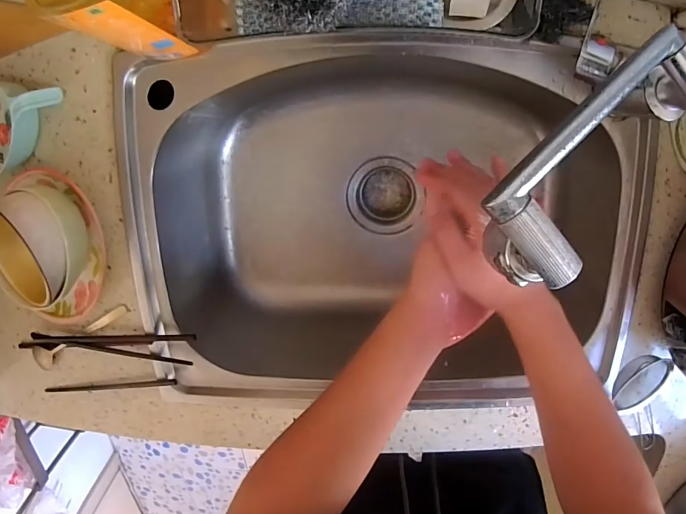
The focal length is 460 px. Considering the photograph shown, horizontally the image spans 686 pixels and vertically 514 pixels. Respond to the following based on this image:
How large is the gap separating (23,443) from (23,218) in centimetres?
86.7

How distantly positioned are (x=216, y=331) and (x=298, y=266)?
18.6cm

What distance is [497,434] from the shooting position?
0.505m

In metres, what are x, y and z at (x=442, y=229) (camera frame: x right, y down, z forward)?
(0.083, -0.024, 0.380)

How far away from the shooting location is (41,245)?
1.176ft

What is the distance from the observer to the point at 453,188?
39.1 cm

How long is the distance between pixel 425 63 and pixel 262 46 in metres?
0.214

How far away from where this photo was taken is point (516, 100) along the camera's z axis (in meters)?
0.534

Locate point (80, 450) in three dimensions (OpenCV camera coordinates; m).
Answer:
(-1.015, 0.694, 1.404)

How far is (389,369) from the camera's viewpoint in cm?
37.7

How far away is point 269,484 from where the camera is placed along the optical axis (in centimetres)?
33.5

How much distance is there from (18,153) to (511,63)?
546 mm

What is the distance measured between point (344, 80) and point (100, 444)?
1678 millimetres

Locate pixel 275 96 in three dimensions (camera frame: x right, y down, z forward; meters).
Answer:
(-0.091, -0.211, 0.571)

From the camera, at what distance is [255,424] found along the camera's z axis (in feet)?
1.747

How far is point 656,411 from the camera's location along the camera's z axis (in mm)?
482

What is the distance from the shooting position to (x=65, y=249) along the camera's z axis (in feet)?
1.299
